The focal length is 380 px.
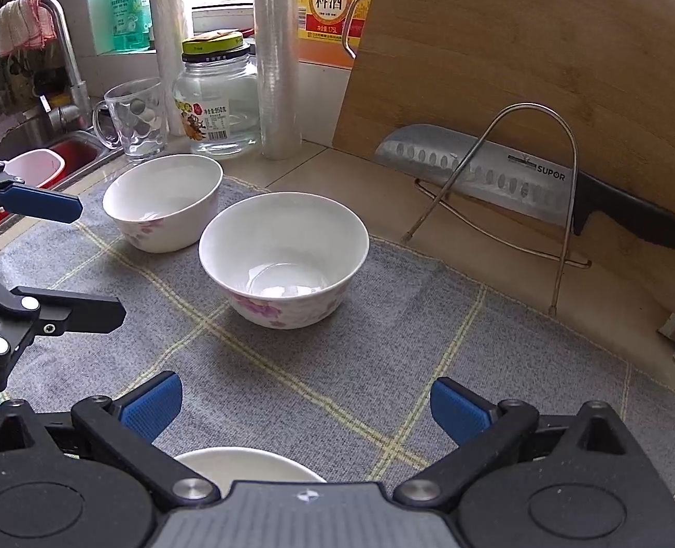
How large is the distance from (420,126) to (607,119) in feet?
0.51

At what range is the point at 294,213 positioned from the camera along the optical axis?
11.35 inches

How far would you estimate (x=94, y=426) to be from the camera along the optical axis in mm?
66

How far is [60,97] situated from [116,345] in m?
0.81

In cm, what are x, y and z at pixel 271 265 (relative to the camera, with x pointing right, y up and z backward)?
(-5.1, 0.6, -29.4)

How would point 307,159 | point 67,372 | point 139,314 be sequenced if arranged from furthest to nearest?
point 307,159
point 139,314
point 67,372

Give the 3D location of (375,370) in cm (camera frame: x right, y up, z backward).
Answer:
(2.5, -6.1, -24.0)

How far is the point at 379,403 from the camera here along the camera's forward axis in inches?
8.85

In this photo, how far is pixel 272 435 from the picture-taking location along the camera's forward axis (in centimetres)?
20.5

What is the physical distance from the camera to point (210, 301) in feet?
0.91

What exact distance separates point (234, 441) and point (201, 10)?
0.72 meters

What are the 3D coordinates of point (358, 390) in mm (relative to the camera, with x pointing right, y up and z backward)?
(14, -71, -230)

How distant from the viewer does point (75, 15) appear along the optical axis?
1.821ft

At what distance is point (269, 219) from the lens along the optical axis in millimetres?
287

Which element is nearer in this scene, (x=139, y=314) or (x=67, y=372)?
(x=67, y=372)

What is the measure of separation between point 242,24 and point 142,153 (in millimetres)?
302

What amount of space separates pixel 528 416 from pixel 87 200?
0.46 meters

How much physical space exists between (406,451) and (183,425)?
132 mm

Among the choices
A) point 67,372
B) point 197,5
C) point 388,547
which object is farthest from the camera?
point 197,5

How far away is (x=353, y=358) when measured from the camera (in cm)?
24.5

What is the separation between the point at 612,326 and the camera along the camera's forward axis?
0.27 m

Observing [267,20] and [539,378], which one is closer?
[539,378]

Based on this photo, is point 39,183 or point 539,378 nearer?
point 539,378
